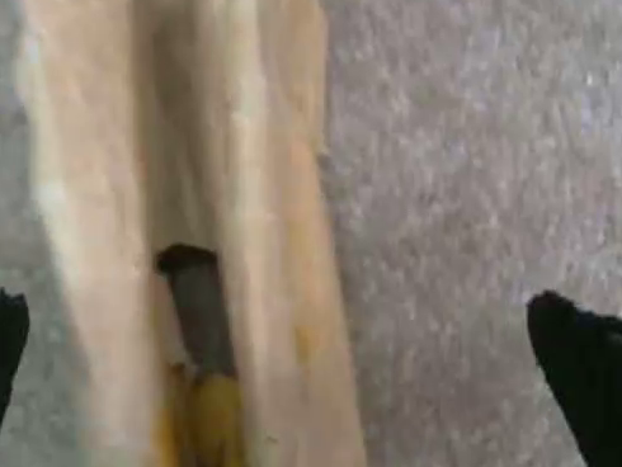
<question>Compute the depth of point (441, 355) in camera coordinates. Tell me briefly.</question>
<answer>Roughly 17.2 cm.</answer>
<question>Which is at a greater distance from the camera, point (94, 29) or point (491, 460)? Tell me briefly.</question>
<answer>Point (491, 460) is the farther one.</answer>
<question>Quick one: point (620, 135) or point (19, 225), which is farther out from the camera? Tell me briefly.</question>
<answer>Point (620, 135) is further.</answer>
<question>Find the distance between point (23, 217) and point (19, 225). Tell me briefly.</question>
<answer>It comes to 0.2 cm.</answer>
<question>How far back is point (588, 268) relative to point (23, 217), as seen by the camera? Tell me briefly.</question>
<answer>About 2.8 cm.</answer>
